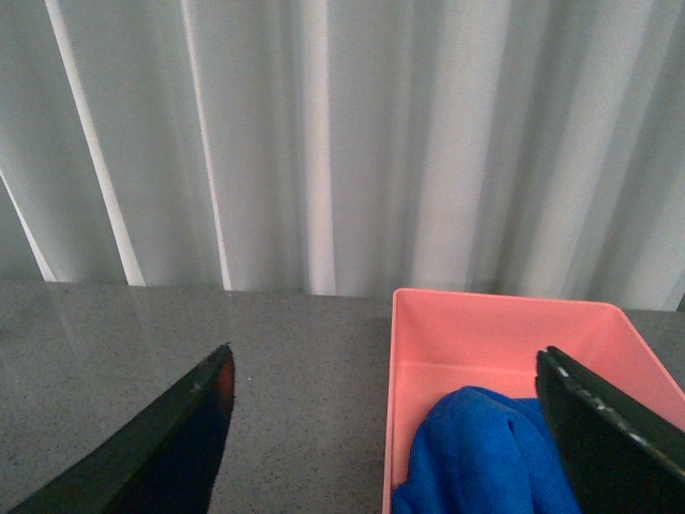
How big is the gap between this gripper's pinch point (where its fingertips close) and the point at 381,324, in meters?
0.500

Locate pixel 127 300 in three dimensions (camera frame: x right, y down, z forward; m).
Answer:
(-0.329, 0.058, 0.648)

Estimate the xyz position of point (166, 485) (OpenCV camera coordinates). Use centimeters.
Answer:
(-3.0, 3.8, 7.1)

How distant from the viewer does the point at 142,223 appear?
2.074 ft

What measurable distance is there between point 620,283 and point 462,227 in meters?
0.266

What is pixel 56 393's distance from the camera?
48.5cm

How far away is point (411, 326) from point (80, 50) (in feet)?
1.673

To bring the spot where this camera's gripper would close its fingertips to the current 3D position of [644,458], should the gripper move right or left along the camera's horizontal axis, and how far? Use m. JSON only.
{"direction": "right", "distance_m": 0.040}

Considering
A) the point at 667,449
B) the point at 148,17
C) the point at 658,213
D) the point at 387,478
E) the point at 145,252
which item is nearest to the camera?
the point at 667,449

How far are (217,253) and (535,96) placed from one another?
485 millimetres

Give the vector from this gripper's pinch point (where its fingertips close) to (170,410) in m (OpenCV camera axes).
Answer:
(-0.039, 0.004, -0.024)

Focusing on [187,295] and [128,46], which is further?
[187,295]

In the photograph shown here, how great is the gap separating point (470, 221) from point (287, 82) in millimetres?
303

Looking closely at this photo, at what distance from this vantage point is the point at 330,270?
2.115 ft

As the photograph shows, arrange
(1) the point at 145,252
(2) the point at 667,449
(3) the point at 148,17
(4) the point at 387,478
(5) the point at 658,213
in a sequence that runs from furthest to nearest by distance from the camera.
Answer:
(1) the point at 145,252
(5) the point at 658,213
(3) the point at 148,17
(4) the point at 387,478
(2) the point at 667,449

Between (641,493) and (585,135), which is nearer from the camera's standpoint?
(641,493)

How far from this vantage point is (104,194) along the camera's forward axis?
1.973 ft

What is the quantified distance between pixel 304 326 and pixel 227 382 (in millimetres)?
498

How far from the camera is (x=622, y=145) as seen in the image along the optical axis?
53.0 centimetres

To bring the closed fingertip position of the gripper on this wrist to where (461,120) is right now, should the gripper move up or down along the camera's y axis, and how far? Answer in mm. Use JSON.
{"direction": "up", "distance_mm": 196}

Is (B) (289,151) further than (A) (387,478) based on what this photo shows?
Yes

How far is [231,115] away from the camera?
1.777 feet

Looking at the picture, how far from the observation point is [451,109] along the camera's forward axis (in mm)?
516

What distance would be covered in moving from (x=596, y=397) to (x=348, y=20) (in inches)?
19.64

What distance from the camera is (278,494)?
1.247 feet

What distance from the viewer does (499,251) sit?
2.123 feet

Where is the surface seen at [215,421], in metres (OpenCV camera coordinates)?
(-0.027, 0.033, 0.089)
